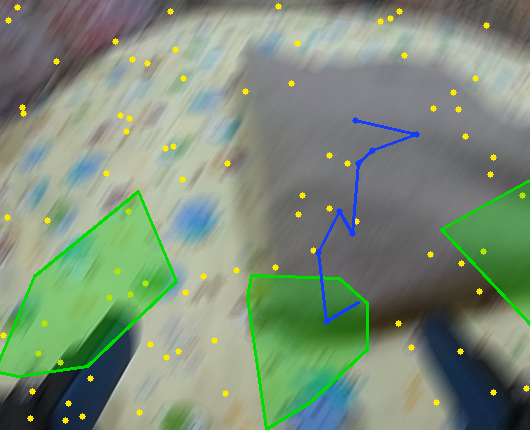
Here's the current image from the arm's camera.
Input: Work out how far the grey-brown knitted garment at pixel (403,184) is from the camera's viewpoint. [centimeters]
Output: About 16.9 centimetres.
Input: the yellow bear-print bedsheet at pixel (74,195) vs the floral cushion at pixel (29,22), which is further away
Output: The floral cushion.
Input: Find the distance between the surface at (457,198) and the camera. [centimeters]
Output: About 16.9 centimetres.
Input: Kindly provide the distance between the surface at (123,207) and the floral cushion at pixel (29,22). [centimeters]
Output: About 31.9 centimetres.
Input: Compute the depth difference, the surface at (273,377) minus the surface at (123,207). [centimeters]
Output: About -8.0 centimetres.
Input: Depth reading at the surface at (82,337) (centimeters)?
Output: About 15.2 centimetres.
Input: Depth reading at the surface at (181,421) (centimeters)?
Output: About 12.8 centimetres.
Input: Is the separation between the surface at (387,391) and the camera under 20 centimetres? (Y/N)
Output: Y.
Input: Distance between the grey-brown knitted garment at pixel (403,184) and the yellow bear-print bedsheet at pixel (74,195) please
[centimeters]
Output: About 22.3 centimetres.
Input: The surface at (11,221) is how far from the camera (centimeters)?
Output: About 20.6 centimetres.
